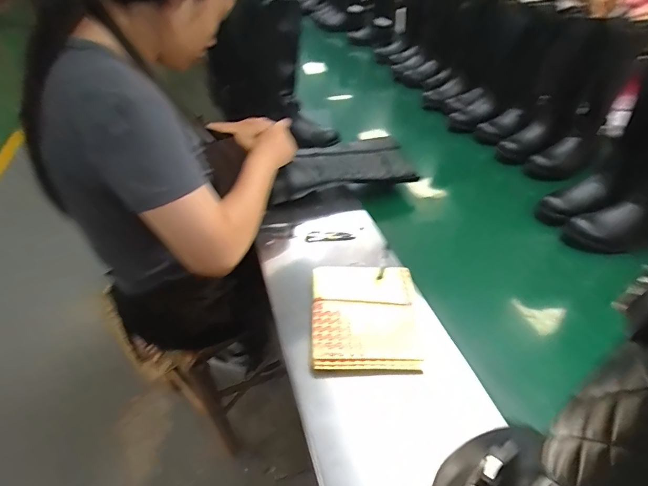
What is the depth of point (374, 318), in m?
0.59
